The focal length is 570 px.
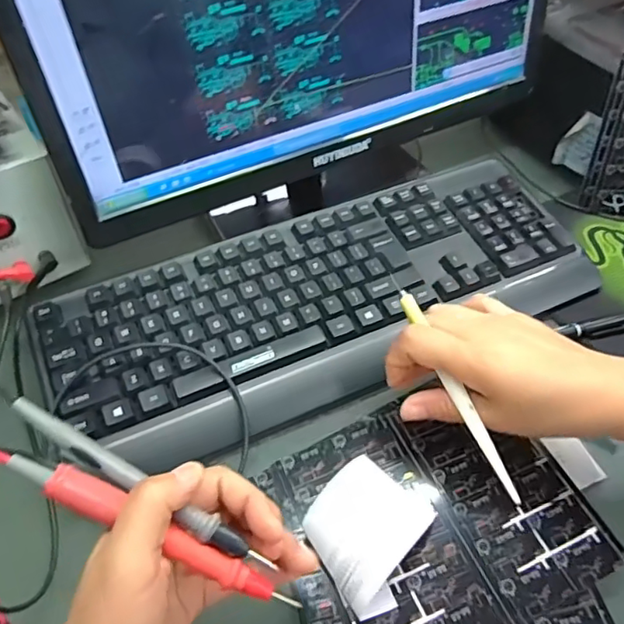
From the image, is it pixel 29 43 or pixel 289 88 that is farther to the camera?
pixel 289 88

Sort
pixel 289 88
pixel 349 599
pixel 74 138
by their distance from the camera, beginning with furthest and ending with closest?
pixel 289 88 → pixel 74 138 → pixel 349 599

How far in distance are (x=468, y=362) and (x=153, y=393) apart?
207mm

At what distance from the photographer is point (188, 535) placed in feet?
0.842

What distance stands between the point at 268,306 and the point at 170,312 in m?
0.073

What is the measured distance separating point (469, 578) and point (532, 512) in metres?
0.060

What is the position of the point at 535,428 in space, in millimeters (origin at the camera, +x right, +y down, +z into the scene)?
(126, 65, 320)

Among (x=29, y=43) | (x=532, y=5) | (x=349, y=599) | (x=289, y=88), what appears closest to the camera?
(x=349, y=599)

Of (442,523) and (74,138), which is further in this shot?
(74,138)

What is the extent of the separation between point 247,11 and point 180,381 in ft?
0.843

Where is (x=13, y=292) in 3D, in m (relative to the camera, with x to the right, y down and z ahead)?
(-0.229, -0.015, 0.436)

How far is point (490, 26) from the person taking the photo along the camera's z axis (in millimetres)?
495

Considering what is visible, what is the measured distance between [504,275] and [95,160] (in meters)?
0.323

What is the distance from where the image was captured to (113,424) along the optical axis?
36.9 centimetres

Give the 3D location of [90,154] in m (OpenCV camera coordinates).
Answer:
(-0.152, -0.108, 0.391)

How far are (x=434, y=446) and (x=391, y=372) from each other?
0.064m

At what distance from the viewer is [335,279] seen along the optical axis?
1.460 ft

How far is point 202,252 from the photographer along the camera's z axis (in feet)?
1.485

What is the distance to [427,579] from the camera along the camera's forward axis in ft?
1.057

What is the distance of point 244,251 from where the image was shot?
45.4cm

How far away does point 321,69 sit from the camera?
439 millimetres

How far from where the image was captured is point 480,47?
19.64 inches
